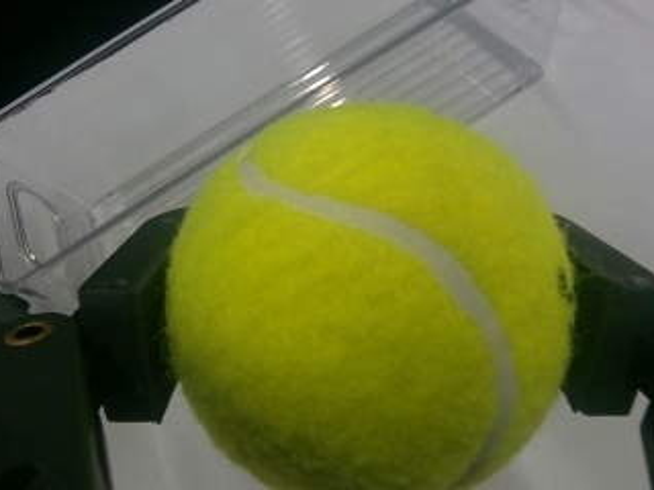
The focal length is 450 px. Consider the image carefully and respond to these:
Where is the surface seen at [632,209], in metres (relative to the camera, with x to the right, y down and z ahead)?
(0.129, -0.015, 0.188)

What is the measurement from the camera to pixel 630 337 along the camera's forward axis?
0.07m

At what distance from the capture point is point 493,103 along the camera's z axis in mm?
227

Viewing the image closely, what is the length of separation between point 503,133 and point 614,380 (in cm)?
16.8

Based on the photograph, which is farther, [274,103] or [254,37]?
[254,37]

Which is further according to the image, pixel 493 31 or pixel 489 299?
pixel 493 31

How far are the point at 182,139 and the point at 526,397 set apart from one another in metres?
0.25

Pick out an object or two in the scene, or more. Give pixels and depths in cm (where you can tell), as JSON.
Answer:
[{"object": "ball", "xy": [368, 297], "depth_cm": 5.7}, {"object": "tray", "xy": [225, 133]}]

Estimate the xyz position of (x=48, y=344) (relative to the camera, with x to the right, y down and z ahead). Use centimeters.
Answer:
(-4.2, 1.5, 6.6)

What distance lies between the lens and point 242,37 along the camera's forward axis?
298 millimetres

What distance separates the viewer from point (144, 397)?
0.242 feet

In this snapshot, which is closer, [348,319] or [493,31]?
[348,319]

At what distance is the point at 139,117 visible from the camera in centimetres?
28.1

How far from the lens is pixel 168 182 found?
0.520 ft

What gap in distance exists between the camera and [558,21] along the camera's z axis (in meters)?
0.24

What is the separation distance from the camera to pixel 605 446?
0.15 m

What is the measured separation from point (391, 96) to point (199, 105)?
0.12 m

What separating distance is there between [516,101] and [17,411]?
23.7 centimetres
